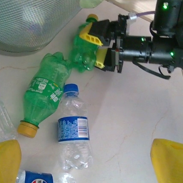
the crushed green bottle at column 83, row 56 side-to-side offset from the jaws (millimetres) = 2 to the left
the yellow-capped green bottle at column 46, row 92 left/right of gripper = left
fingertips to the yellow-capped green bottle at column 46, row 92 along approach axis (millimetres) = 172
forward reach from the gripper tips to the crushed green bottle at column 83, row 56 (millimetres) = 278
